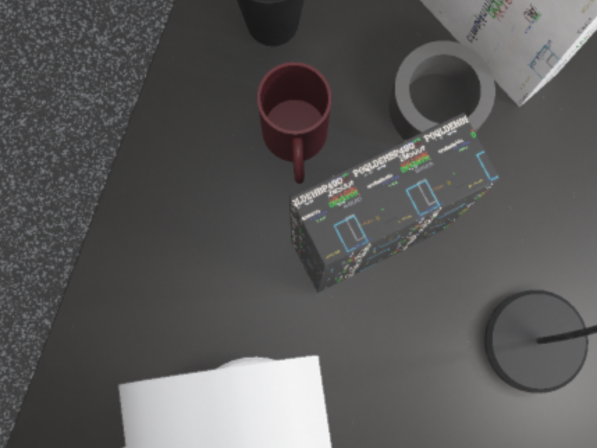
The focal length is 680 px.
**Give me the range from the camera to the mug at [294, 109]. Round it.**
77cm

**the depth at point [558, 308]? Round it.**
71cm

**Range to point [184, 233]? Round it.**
74cm

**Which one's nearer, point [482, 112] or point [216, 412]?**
point [216, 412]

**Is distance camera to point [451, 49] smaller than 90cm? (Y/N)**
Y

